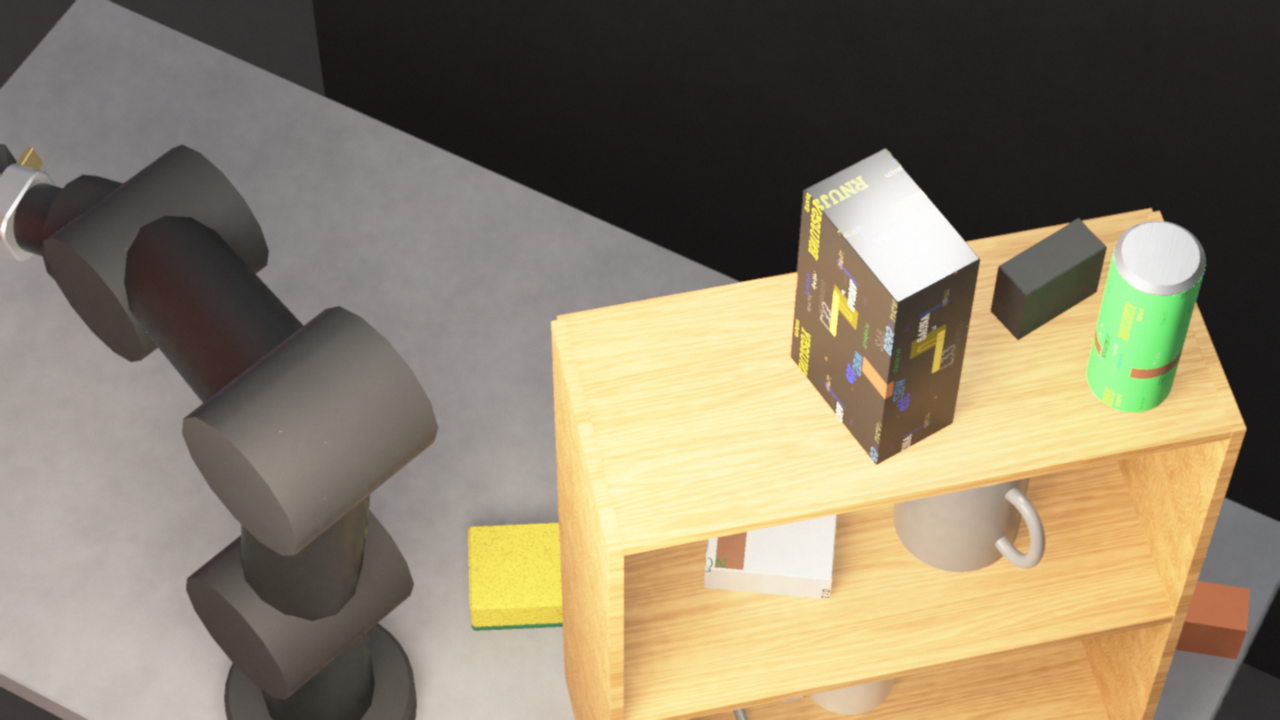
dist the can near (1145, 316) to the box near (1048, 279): 0.10 metres
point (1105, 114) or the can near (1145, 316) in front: the can near (1145, 316)
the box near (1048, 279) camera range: 1.82 metres
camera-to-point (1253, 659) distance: 3.16 metres
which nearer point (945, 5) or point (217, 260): point (217, 260)
